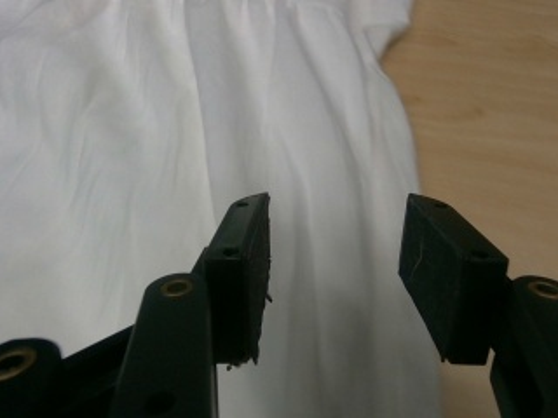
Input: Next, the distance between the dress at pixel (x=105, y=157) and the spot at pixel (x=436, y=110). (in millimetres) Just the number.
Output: 179
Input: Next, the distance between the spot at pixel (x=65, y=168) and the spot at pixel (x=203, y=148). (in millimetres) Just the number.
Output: 72
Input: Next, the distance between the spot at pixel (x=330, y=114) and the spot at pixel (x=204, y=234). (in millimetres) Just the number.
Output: 96
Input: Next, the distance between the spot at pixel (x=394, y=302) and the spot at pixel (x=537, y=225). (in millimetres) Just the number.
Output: 74
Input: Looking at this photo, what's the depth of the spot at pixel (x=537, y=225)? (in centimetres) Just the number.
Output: 15.8
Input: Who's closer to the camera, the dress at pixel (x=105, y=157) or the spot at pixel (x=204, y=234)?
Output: spot at pixel (x=204, y=234)
